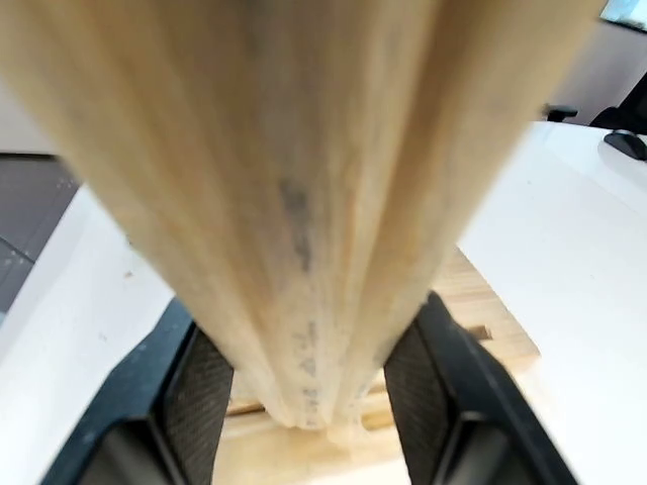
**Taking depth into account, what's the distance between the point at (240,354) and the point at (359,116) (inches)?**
~2.3 in

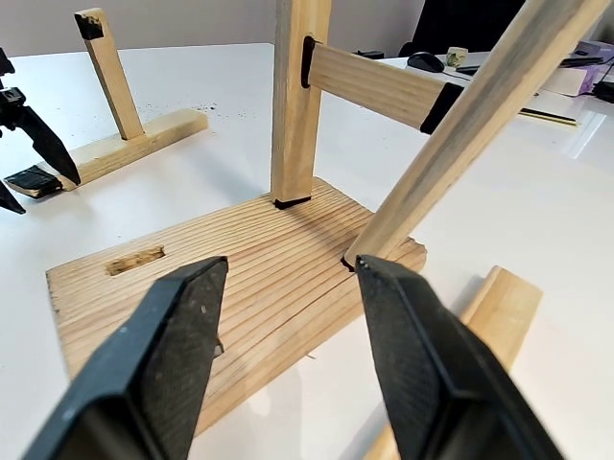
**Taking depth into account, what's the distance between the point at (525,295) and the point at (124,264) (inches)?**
~10.7 in

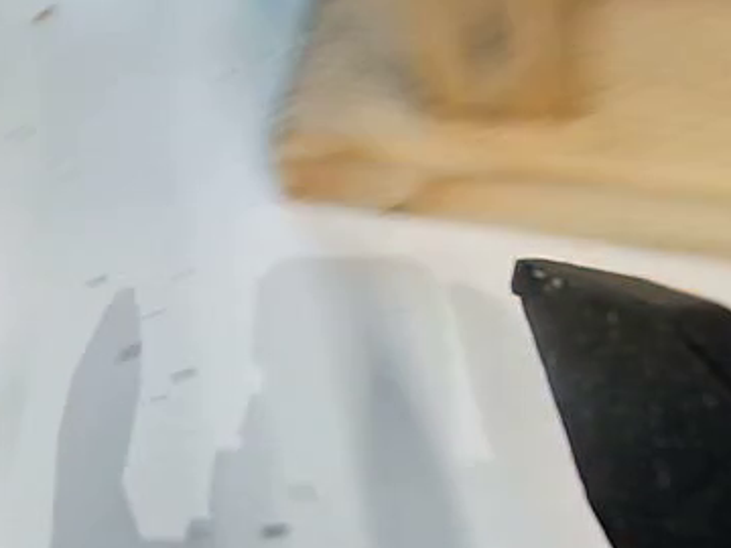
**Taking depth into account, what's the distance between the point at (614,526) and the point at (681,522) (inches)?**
~0.5 in

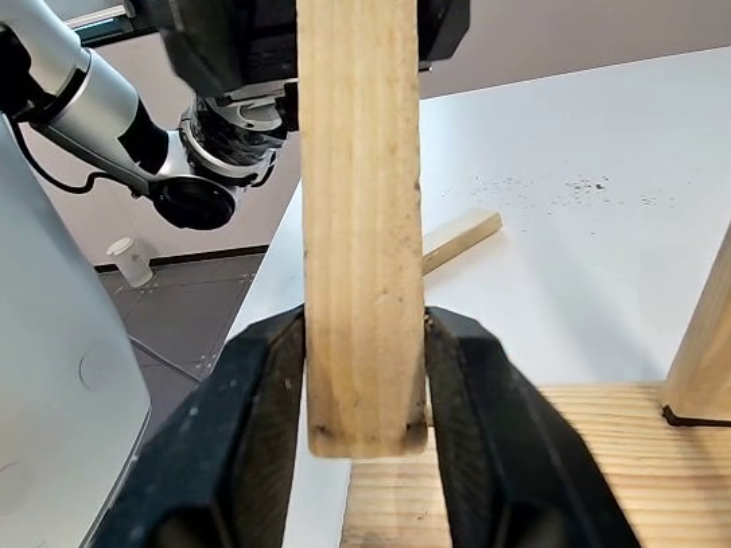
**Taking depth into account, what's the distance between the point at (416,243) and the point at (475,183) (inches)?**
~16.9 in

